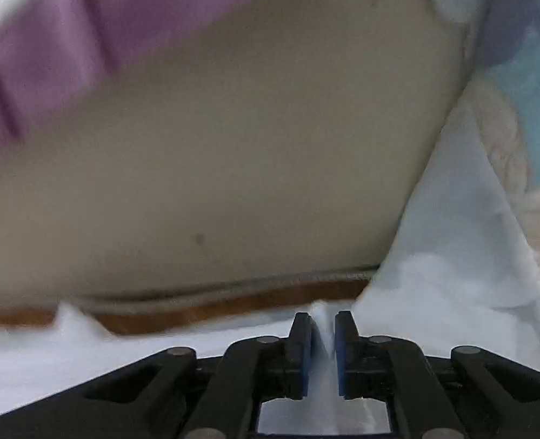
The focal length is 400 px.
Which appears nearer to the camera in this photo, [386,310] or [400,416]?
[400,416]

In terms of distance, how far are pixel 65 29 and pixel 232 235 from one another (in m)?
0.135

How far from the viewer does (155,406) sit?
0.221ft

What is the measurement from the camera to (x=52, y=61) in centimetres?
12.1

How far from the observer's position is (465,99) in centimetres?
15.4

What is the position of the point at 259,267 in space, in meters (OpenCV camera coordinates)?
(-0.006, 0.028, 0.231)

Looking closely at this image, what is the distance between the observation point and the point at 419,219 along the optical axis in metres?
0.191

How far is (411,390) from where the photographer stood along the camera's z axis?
69mm

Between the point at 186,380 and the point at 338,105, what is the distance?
0.130 metres

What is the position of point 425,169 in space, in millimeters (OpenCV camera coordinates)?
(73, -24, 182)

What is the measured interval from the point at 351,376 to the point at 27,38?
15.2 centimetres

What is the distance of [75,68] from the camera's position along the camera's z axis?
0.121m

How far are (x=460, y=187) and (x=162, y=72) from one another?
0.139 metres

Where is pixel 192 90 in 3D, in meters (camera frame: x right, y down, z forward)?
(-0.034, -0.055, 0.165)

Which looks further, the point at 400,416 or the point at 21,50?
the point at 21,50

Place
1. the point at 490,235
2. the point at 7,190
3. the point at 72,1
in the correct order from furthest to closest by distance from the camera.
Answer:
the point at 7,190 > the point at 490,235 > the point at 72,1

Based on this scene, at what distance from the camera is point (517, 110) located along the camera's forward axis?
0.131 meters

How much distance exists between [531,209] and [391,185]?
0.072 metres

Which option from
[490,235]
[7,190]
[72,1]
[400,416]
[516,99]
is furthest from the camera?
[7,190]

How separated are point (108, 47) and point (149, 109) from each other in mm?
55

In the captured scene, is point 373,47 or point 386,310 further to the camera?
point 386,310

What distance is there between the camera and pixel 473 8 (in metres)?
0.133

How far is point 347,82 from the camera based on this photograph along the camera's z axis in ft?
0.534
